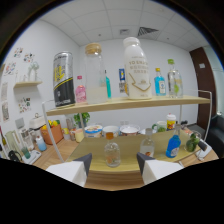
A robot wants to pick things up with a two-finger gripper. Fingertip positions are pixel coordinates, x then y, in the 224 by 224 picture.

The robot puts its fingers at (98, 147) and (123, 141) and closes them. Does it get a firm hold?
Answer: Yes

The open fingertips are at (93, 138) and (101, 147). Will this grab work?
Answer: No

